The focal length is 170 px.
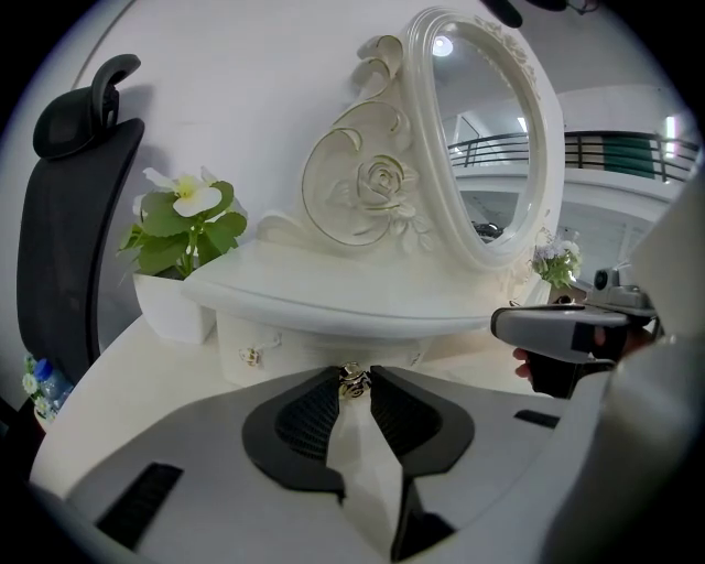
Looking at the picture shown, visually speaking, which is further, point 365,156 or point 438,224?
point 438,224

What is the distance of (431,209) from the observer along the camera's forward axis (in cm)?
21.1

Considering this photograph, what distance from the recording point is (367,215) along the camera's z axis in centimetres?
18.6

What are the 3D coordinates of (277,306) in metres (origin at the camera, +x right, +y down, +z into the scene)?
(-0.033, 0.011, 0.069)

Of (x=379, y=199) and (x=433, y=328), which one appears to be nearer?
(x=433, y=328)

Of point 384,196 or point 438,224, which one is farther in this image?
point 438,224

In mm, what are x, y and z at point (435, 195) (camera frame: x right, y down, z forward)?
(113, -118, 195)

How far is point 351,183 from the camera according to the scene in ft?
0.531

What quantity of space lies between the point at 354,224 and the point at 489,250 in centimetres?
27.9

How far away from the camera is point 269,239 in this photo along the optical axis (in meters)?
0.173

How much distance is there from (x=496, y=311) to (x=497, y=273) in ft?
0.982

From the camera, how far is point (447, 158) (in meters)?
0.175

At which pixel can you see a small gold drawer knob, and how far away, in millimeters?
[355,382], 100 millimeters

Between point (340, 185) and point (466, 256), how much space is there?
0.236m

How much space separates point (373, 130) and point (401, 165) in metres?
0.053

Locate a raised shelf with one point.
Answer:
[331, 292]

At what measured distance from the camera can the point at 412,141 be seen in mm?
163

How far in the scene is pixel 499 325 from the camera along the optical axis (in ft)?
0.337

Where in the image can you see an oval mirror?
[490, 133]

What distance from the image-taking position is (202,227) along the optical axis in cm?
8.1
